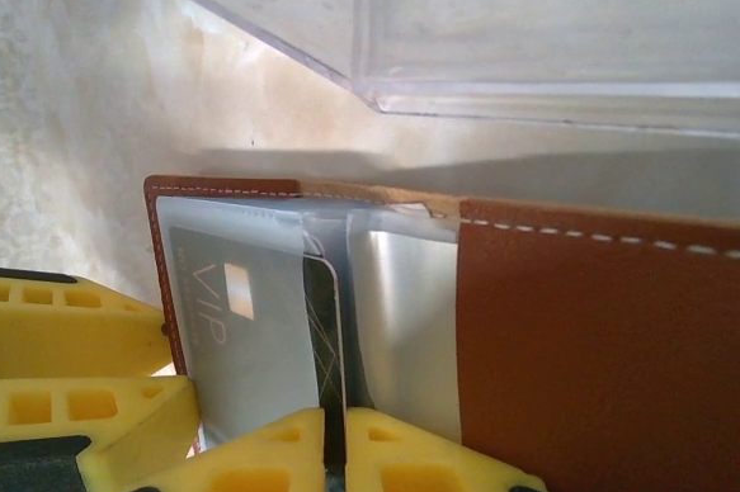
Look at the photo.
For the jaws to reach the card holder @ (594,322), they need to travel 1.2 in right, 1.5 in up and 0.8 in back.
